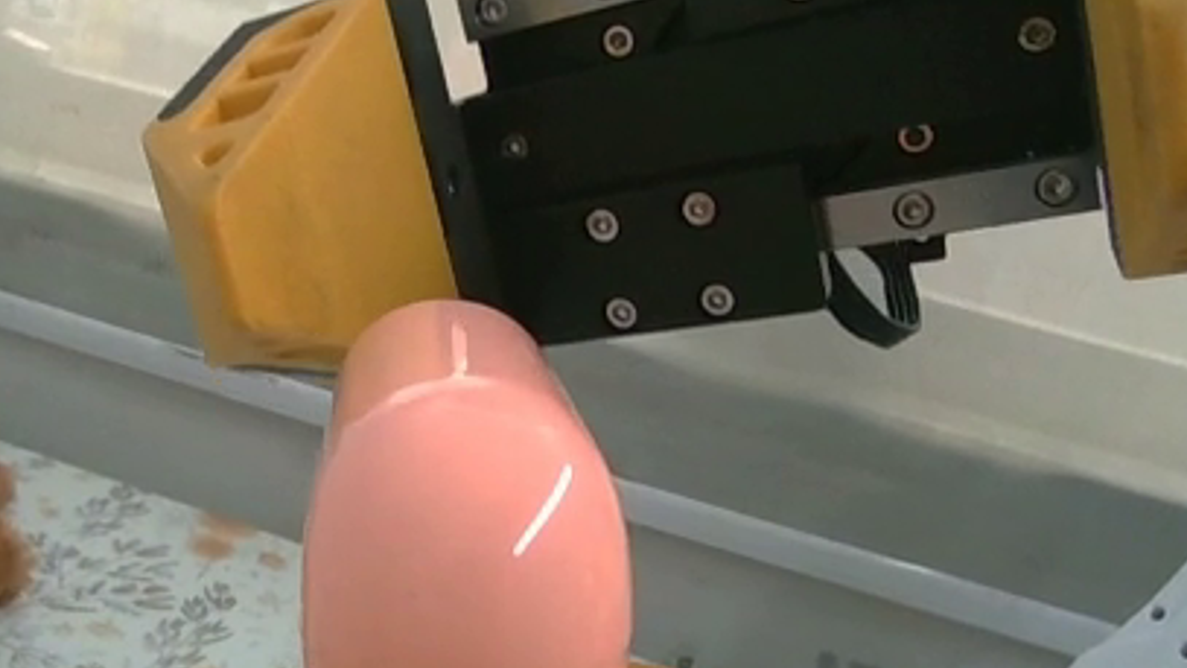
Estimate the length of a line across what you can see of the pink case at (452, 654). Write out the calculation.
Physical size ≈ 1.9 cm
Endpoints: (307, 654), (625, 654)
Size in the image = 625 - 307 = 318 px
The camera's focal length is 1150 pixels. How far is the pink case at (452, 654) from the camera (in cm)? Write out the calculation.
Distance from the camera = focal length · physical size / size in the image = 1150 · 1.9 / 318 = 6.9 cm
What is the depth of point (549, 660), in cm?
6.5
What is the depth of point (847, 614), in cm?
77.7
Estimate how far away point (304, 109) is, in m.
0.140
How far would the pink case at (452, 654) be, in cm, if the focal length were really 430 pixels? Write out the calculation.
Distance from the camera = focal length · physical size / size in the image = 430 · 1.9 / 318 = 2.6 cm
